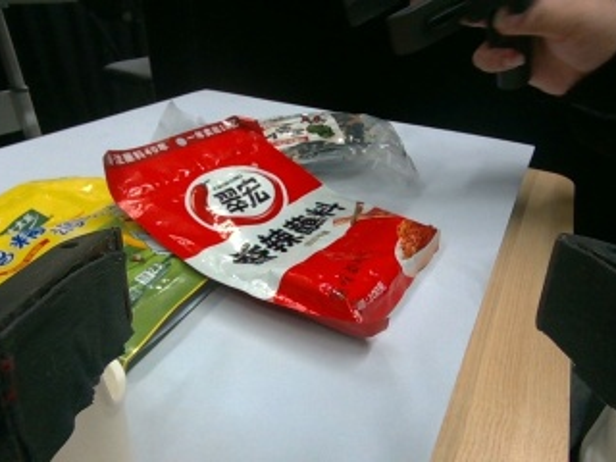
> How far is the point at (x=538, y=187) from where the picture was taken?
It's 451 mm away.
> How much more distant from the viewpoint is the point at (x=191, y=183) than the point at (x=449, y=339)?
The point at (x=191, y=183) is 69 mm farther back.
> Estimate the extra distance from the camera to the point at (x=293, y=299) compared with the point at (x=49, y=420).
170 mm behind.
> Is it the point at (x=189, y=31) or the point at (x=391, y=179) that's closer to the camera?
The point at (x=391, y=179) sits closer.
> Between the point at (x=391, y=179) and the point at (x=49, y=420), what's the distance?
Best guess: 374 mm.
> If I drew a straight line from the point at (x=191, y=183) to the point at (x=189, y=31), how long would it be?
Straight line: 1098 mm.
